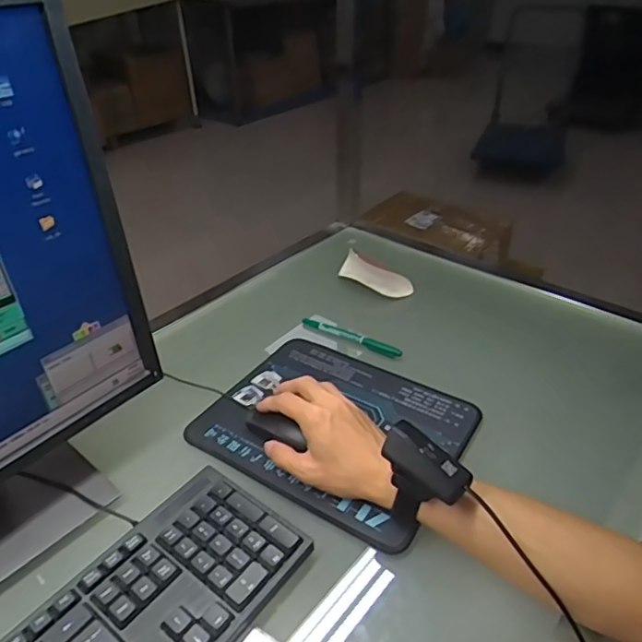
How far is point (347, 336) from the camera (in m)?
0.708
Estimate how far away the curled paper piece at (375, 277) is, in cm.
80.9
